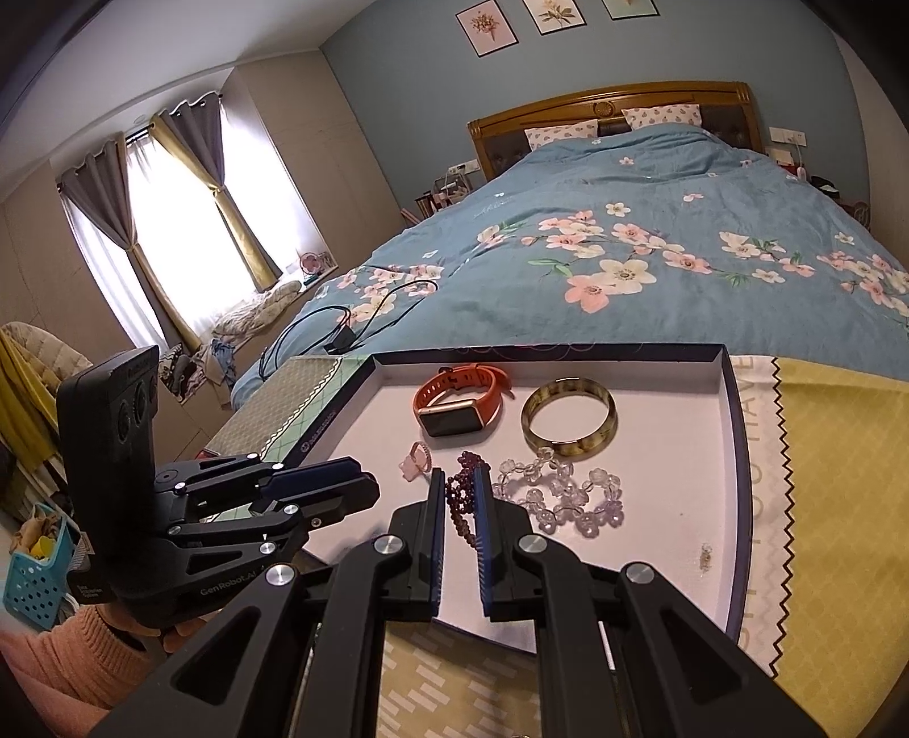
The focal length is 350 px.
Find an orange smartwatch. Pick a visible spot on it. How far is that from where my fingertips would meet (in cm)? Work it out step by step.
Where the fingertips would meet: at (459, 489), depth ≈ 12.9 cm
Orange smartwatch: at (459, 416), depth ≈ 23.5 cm
Forward = object depth - fingertip depth = 23.5 - 12.9 = 10.6 cm
Right of the fingertips ≈ 0.1 cm
Down from the fingertips ≈ -2.1 cm
Straight-line distance = √(forward² + right² + down²) = √(10.6² + 0.1² + (-2.1)²) = 10.8 cm
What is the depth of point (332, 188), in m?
2.153
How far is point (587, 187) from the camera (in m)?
0.834
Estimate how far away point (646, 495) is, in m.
0.160
